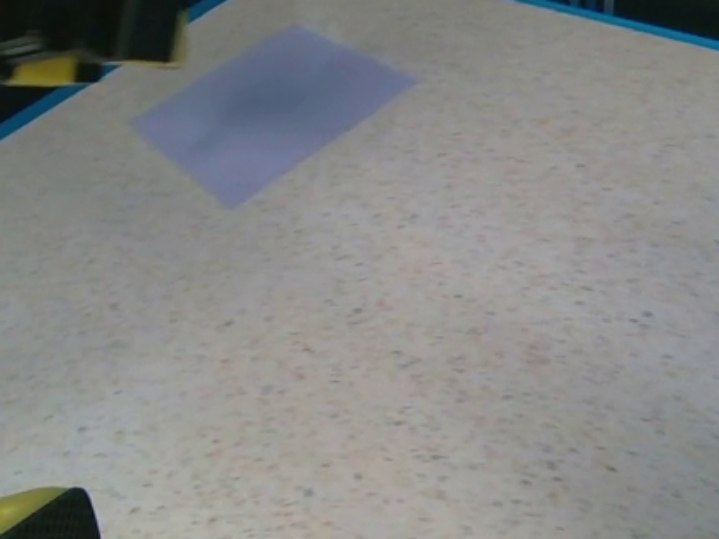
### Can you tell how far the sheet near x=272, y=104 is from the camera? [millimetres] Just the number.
619

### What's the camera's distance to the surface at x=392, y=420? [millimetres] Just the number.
373

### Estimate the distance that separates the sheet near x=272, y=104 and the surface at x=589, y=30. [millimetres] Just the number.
283

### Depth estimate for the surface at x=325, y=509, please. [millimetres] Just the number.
349

